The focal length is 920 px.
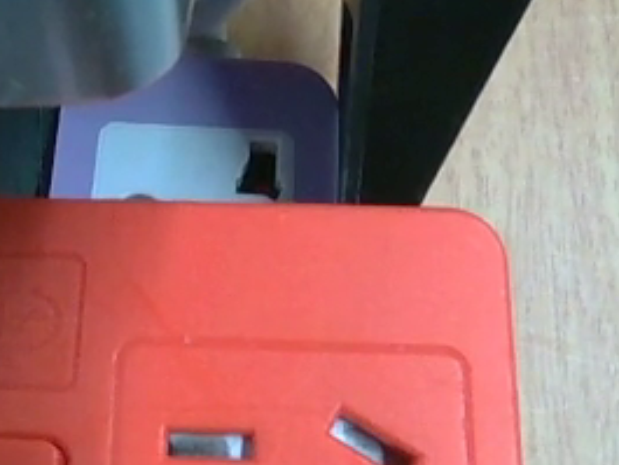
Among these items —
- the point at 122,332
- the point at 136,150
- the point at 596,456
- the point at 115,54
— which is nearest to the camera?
the point at 115,54

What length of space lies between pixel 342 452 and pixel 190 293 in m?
0.02

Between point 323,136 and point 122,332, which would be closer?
point 122,332

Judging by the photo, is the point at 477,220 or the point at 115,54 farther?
the point at 477,220

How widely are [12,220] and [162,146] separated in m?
0.07

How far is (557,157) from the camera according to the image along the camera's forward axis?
0.21 metres

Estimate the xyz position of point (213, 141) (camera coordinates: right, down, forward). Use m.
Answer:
(-0.016, -0.015, 0.151)

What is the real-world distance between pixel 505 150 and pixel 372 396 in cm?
13.3

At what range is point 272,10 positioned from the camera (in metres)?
0.21

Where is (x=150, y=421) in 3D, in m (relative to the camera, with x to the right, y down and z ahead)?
(-0.014, 0.017, 0.079)

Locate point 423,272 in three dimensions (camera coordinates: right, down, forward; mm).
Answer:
(10, 4, 85)

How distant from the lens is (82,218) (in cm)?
8.5

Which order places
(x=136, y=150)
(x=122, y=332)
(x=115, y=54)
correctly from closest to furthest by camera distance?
(x=115, y=54) → (x=122, y=332) → (x=136, y=150)

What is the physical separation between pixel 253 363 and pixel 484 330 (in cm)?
2.1

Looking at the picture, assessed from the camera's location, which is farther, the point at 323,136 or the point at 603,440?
the point at 603,440

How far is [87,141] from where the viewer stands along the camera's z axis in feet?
0.49

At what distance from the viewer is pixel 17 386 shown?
3.12 inches

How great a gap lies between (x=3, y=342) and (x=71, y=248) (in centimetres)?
1.1

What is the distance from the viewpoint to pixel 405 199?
13.1 cm

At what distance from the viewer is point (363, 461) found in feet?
0.26

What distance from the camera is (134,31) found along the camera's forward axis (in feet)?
0.19

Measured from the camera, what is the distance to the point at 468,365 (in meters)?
0.08

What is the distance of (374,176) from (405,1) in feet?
0.09
